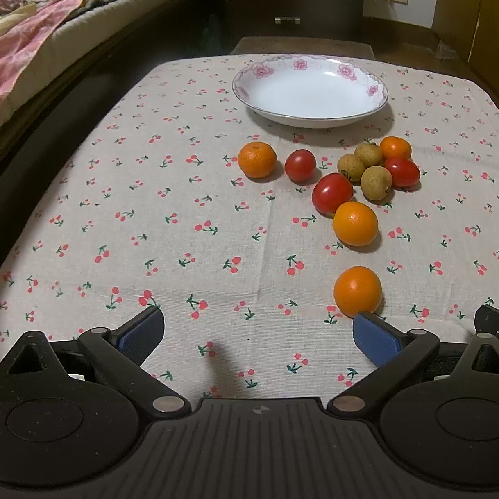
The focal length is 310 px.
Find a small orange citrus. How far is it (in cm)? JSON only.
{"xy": [257, 159], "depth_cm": 26.3}
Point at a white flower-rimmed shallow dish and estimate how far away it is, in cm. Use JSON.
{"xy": [298, 91], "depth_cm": 36.6}
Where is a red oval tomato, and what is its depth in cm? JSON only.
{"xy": [333, 191], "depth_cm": 23.7}
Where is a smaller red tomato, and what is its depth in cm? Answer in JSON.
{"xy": [405, 174], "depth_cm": 25.2}
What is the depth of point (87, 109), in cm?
37.6
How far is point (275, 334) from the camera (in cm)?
19.9
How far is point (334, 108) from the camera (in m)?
0.339
